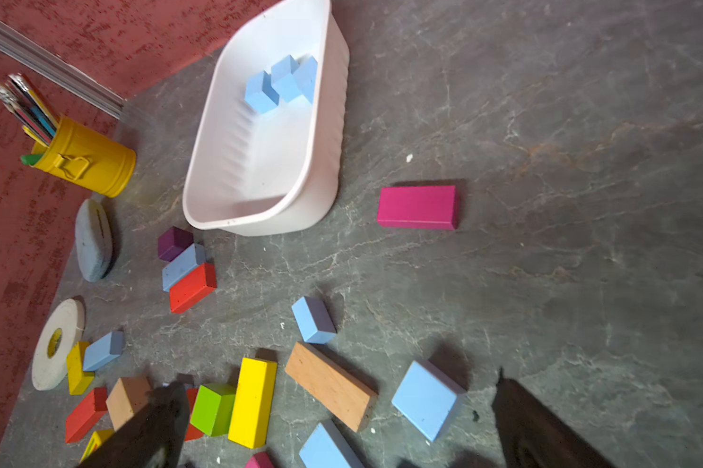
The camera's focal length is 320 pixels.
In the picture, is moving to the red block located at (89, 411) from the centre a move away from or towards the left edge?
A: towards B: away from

A

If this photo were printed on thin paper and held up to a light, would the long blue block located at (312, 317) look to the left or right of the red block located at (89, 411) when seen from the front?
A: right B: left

A

